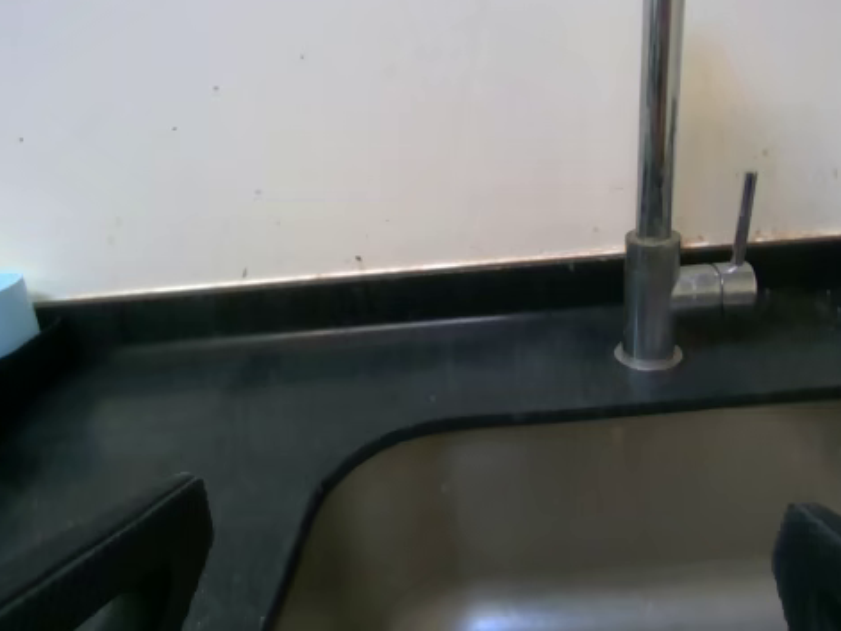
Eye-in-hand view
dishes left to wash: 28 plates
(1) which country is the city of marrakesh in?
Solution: marrakesh is in morocco.
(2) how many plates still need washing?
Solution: there are 28 plates left to wash.
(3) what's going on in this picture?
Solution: it's a close view of a sink set into a dark countertop, with a metal tap standing in front of a pale wall.
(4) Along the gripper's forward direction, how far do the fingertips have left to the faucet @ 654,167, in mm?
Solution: The fingertips would draw level with the faucet @ 654,167 after a forward move of 313 mm.
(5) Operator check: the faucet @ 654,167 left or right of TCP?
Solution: The faucet @ 654,167 lies to the gripper's right.
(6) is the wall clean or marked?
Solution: marked with small dark specks
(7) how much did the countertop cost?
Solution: can't tell from a photo
